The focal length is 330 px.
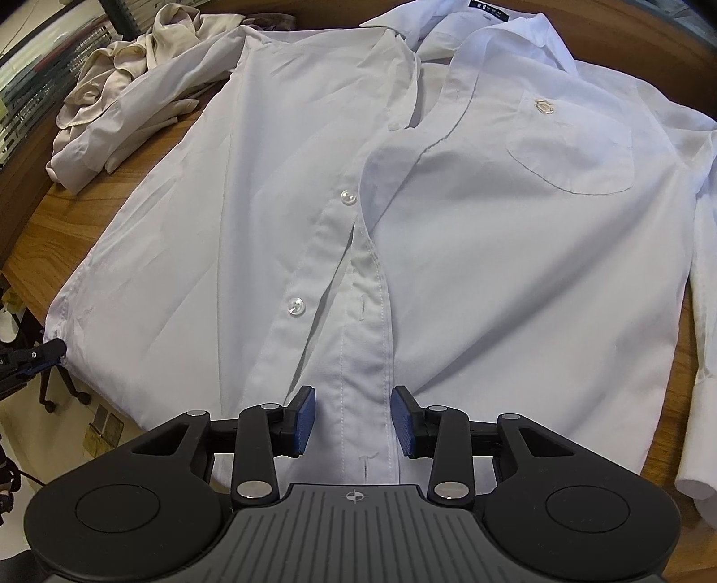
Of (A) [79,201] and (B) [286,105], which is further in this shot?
(A) [79,201]

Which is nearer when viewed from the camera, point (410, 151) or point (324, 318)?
point (324, 318)

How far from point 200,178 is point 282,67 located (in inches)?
7.91

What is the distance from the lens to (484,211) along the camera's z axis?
0.646 feet

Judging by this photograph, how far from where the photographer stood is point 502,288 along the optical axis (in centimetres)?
17.2

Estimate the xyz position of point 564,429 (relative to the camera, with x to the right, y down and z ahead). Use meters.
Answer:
(0.106, 0.062, 0.134)

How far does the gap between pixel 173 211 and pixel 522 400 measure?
1.004 feet

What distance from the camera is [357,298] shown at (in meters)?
0.181

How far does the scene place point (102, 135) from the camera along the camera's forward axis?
34.5cm

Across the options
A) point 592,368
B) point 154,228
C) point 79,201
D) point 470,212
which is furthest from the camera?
point 79,201

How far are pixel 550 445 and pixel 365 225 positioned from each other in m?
0.166

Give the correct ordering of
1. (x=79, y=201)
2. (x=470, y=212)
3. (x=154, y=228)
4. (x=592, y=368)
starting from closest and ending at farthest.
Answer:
(x=592, y=368)
(x=470, y=212)
(x=154, y=228)
(x=79, y=201)

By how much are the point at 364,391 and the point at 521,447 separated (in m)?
0.083

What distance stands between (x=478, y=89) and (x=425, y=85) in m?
0.055

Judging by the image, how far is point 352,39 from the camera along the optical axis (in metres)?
0.332

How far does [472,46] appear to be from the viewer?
0.255 m

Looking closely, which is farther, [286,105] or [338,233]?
[286,105]

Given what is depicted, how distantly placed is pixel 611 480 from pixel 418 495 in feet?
0.144

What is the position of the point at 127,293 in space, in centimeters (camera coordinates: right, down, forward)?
(-19.6, -1.1, 23.7)

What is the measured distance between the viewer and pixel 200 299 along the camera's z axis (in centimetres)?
21.7

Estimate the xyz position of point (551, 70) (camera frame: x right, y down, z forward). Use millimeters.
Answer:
(216, -258, 243)

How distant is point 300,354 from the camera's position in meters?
0.159

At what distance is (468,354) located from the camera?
0.164 m
